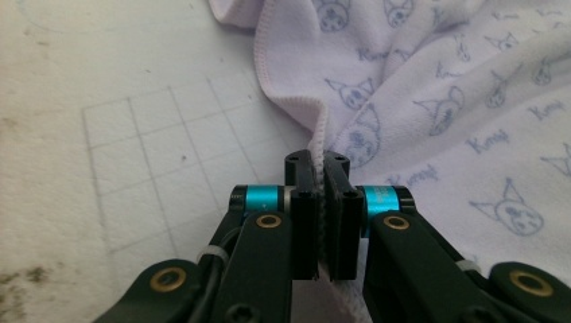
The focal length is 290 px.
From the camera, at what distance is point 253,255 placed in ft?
0.194

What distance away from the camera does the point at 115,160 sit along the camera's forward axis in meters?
0.120

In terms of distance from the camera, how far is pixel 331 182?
0.083m

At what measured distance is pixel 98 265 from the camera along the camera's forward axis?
98 mm

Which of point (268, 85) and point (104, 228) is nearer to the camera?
point (104, 228)

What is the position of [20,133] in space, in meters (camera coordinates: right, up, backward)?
(-0.111, 0.012, -0.121)

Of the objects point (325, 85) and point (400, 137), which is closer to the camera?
point (400, 137)

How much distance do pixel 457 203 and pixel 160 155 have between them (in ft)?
0.397

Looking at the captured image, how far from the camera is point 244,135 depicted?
0.137 meters

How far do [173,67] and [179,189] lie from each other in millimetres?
74

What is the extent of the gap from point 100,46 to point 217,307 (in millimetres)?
165

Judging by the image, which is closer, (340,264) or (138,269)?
(340,264)

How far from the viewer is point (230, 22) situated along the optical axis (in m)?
0.179

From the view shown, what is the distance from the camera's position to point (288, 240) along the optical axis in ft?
0.210

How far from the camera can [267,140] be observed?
137 mm

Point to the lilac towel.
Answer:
(438, 101)

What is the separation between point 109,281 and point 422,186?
0.118 metres

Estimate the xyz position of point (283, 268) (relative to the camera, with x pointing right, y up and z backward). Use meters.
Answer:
(0.000, -0.020, -0.056)
